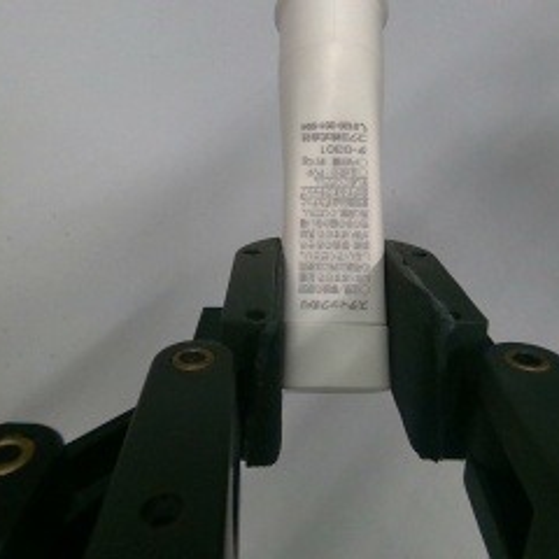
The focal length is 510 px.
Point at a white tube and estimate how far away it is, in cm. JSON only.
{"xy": [334, 222], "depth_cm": 9.2}
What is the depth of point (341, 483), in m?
0.15
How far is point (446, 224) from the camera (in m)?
0.20
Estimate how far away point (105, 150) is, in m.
0.18
